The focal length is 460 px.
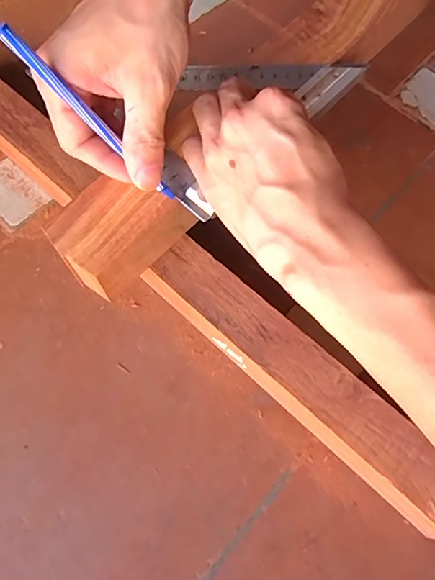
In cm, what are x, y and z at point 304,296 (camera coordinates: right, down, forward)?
(4.5, 0.2, 23.8)

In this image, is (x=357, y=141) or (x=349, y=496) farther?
(x=357, y=141)

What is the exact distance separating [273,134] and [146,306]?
0.198 meters

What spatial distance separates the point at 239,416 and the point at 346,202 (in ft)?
0.637

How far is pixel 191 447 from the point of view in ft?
1.169

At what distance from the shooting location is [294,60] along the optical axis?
1.142 ft

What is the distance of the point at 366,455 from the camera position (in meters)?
0.309

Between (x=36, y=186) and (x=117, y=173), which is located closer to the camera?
(x=117, y=173)

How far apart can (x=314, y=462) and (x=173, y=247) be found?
0.191m

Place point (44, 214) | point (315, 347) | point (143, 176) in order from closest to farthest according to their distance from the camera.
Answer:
point (143, 176) < point (315, 347) < point (44, 214)

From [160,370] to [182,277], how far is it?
0.082 metres

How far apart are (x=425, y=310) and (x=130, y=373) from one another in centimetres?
23.7

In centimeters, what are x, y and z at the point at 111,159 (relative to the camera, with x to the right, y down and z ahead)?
(-6.4, -8.0, 26.7)

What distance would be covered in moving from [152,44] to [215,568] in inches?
13.19

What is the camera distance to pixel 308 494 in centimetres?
35.0

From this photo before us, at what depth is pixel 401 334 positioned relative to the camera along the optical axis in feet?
0.706

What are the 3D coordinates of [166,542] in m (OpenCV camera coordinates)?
(-0.035, 0.171, 0.340)

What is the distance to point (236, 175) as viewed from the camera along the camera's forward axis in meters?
0.258

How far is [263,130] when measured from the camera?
0.246 meters

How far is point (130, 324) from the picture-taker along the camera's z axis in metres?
0.386

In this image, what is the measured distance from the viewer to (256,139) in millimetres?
248

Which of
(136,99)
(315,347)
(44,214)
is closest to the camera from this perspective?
(136,99)

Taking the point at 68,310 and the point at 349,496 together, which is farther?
the point at 68,310
